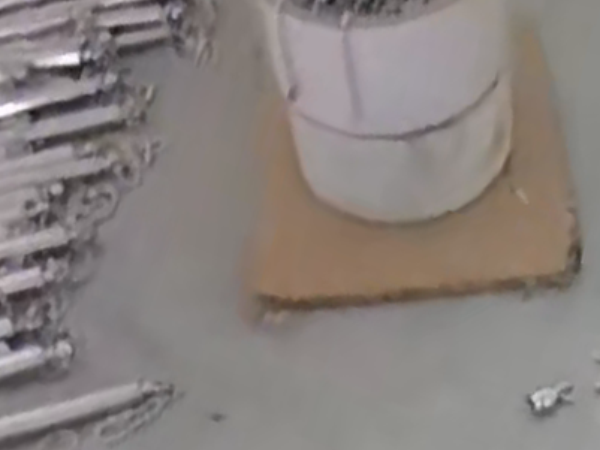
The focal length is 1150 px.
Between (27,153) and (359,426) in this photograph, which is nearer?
(359,426)

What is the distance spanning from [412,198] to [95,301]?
123 mm

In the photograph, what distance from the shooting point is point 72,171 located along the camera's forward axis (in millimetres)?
473

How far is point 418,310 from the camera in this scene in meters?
0.40

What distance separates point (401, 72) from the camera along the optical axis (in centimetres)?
36.9

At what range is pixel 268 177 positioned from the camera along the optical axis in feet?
1.49

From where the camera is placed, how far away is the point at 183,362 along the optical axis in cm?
40.7

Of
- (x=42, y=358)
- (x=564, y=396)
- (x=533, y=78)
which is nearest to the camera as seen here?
(x=564, y=396)

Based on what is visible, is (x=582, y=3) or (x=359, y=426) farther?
(x=582, y=3)

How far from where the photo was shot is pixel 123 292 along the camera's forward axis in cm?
43.2

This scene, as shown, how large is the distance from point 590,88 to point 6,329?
244mm

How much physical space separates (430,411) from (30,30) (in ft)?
0.85

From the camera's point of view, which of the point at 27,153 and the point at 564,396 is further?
the point at 27,153

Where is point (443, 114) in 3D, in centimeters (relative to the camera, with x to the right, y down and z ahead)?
(4.9, -3.8, 38.7)

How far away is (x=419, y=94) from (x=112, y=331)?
0.14m

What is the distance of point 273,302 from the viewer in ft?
1.36

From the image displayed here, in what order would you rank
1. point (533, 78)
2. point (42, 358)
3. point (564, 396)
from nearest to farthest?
point (564, 396)
point (42, 358)
point (533, 78)

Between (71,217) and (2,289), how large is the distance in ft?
0.13

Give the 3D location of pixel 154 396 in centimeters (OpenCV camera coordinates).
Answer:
(-4.9, 5.8, 39.9)

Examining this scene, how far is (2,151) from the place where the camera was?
0.48 meters

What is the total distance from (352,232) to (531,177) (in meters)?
0.07

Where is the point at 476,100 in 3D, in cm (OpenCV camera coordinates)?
(6.1, -4.3, 39.4)

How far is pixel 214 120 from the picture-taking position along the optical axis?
1.589 ft
